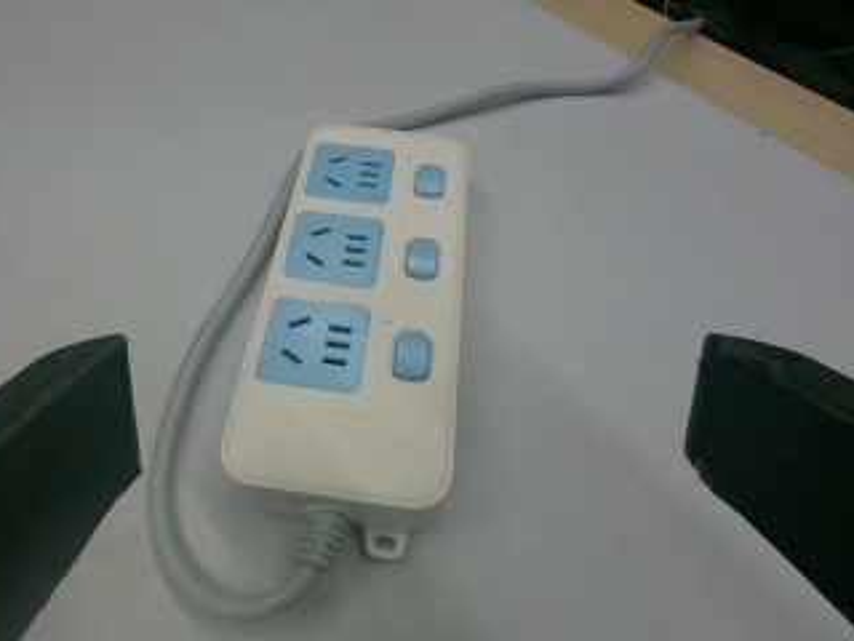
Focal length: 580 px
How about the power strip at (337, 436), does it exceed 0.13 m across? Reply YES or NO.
NO
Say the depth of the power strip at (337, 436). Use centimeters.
17.3 cm
